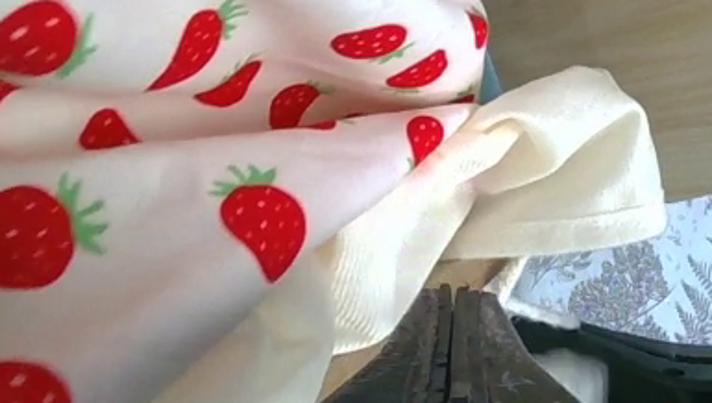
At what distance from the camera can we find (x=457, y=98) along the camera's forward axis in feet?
0.703

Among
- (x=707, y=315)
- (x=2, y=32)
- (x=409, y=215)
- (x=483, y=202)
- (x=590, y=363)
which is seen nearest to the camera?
(x=2, y=32)

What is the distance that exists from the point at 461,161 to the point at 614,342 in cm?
16.2

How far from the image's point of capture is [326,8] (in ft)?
0.457

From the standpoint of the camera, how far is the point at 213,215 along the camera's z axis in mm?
137

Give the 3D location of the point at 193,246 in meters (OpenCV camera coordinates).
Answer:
(-0.026, 0.007, 0.133)

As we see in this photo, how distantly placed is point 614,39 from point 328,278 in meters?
0.155

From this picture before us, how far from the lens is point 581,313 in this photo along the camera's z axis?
0.459 metres

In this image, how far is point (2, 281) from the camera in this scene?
0.412ft

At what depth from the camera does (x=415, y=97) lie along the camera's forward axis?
0.648 ft

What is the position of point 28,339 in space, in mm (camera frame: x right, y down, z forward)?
(-45, 19, 119)

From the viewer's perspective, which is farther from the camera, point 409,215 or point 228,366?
point 409,215

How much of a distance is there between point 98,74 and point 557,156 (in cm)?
13.1

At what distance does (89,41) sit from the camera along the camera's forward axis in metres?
0.109

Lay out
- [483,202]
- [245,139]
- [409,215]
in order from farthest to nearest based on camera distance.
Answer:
[483,202] → [409,215] → [245,139]

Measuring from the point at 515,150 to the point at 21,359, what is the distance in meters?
0.138

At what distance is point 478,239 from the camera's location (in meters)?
0.235

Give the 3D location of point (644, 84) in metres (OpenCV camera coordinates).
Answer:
(0.100, -0.041, 0.265)

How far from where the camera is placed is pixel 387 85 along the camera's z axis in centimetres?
18.8

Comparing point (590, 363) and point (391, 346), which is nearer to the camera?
point (391, 346)

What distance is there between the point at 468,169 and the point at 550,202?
0.036 m

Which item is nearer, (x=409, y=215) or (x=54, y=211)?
(x=54, y=211)

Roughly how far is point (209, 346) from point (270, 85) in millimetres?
74
